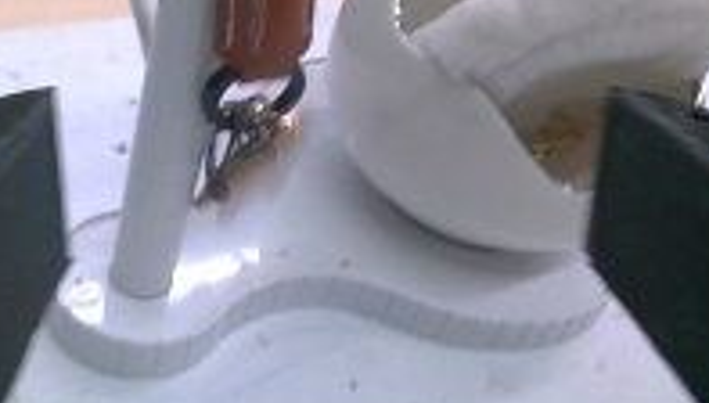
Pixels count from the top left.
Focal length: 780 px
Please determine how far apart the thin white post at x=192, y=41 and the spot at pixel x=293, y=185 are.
Approximately 12.2 centimeters.
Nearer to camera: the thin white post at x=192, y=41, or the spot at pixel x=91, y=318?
The thin white post at x=192, y=41.
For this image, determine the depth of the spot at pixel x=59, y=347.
Approximately 22.5 centimeters.
